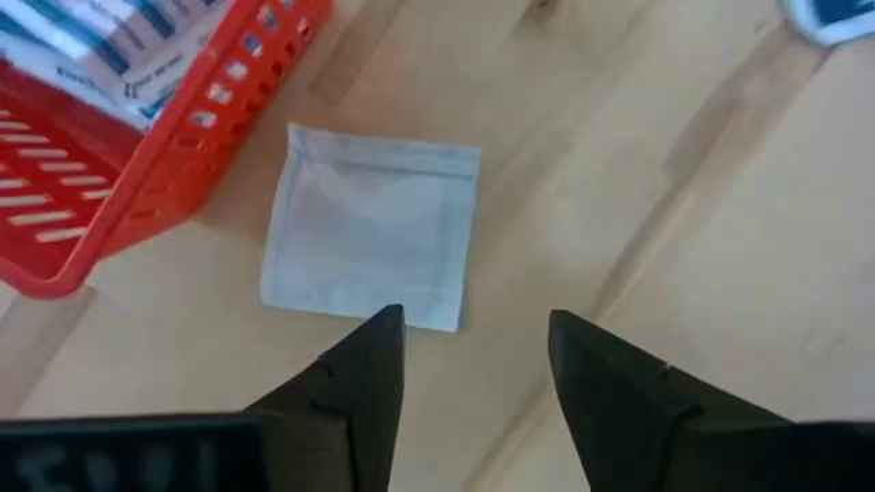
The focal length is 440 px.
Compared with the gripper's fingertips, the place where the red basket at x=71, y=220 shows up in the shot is higher.
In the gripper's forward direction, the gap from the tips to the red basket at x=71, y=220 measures 1.3 cm.
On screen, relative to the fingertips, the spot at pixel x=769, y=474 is lower.
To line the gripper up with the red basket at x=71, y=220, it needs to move 10.7 cm to the left.
